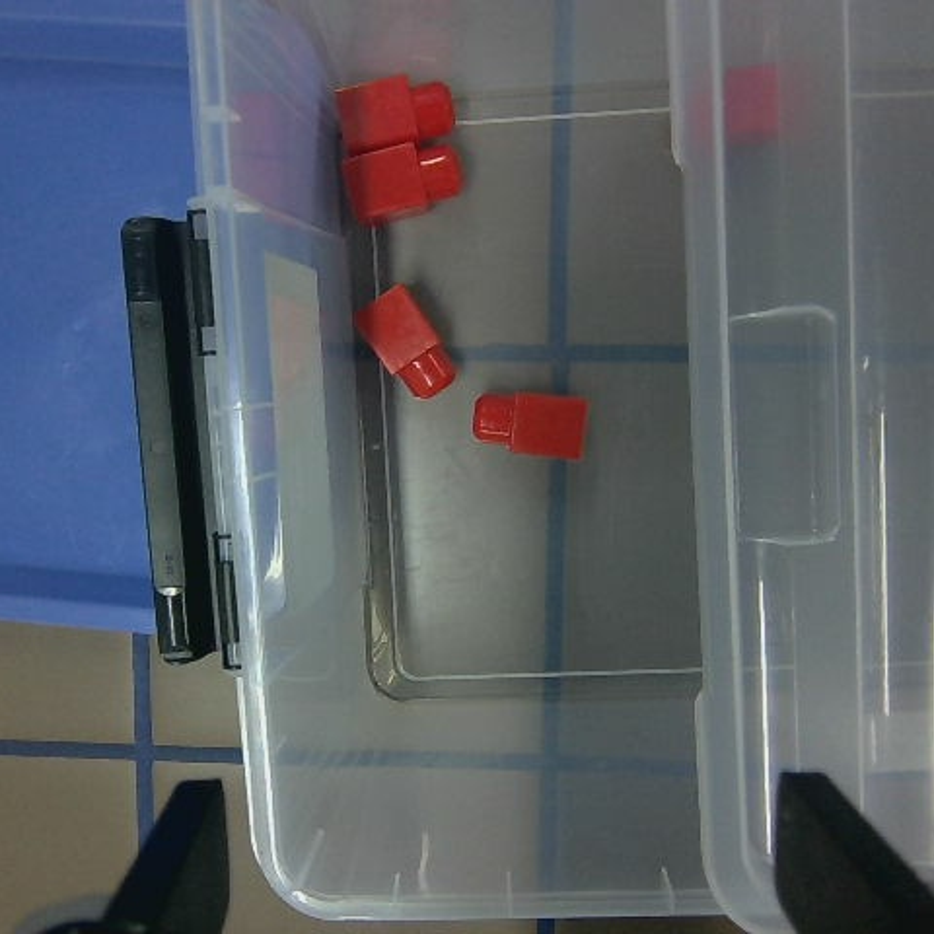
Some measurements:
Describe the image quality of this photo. The picture is somewhat soft and grainy, with bright reflections on some shiny surfaces.
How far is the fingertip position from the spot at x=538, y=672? The gap is 357 mm.
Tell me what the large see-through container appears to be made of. It appears to be made of clear plastic.
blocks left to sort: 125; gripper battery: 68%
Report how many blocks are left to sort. There are 125 blocks left to sort.
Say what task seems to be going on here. A gripper seems to be picking up or placing small red blocks in a bin.
